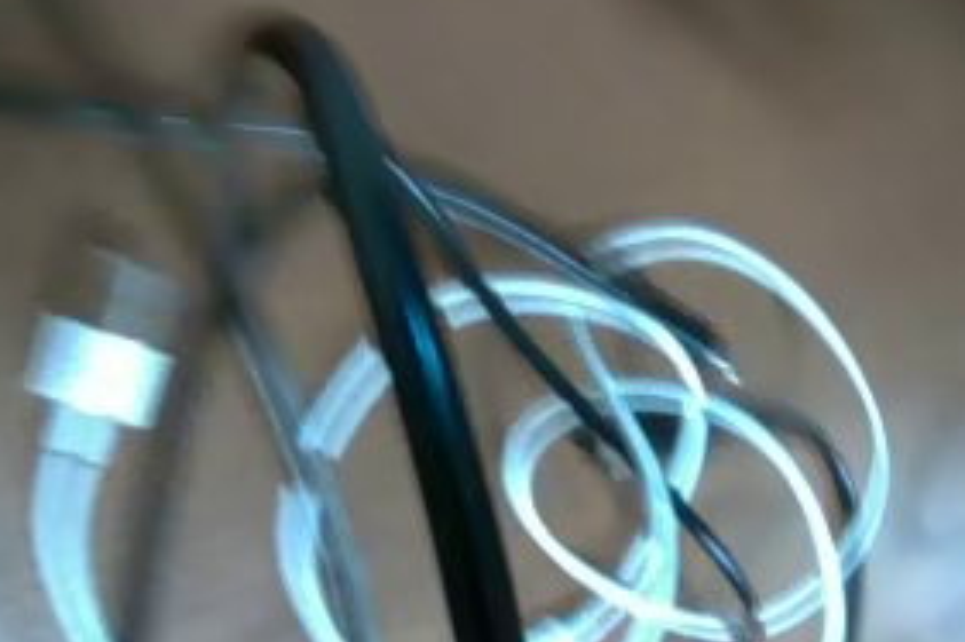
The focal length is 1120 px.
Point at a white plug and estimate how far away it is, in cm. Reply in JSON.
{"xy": [108, 365], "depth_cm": 19.4}
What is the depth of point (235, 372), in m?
0.209
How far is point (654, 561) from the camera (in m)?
0.274
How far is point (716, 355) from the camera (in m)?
0.287
